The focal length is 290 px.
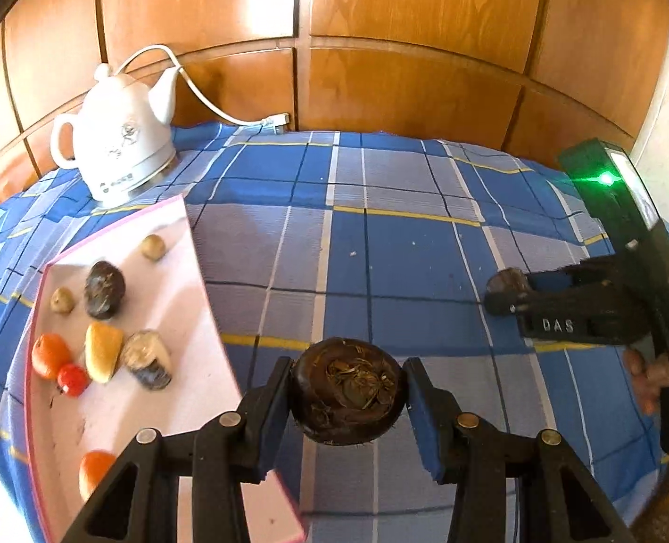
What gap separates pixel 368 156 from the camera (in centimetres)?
37.8

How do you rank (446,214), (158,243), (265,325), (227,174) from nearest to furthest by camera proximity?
(265,325), (158,243), (446,214), (227,174)

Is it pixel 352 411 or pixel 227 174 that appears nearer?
pixel 352 411

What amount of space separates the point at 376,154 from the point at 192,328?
32.5 centimetres

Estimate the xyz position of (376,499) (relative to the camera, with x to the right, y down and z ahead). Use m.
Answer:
(0.022, 0.126, 0.123)

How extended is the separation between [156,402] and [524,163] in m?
0.630

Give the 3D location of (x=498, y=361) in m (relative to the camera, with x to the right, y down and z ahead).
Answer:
(0.122, 0.066, 0.185)

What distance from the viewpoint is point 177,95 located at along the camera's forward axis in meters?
0.391

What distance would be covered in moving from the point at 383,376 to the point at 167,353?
0.149 m

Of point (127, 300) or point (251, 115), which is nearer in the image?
point (127, 300)

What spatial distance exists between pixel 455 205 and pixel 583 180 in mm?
222

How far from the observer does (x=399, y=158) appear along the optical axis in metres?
0.376

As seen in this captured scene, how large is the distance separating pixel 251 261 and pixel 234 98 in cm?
34.8

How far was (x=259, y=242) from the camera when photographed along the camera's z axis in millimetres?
256

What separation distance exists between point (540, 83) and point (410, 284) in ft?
1.574

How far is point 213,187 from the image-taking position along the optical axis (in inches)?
12.29

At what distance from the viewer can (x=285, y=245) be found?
25.6cm

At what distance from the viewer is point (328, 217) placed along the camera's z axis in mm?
285

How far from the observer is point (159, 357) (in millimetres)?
155

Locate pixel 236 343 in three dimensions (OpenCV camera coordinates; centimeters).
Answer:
(-6.8, 4.9, 18.8)

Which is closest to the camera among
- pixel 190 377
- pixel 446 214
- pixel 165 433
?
pixel 165 433

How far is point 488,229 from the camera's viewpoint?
0.289m

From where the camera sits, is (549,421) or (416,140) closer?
(549,421)
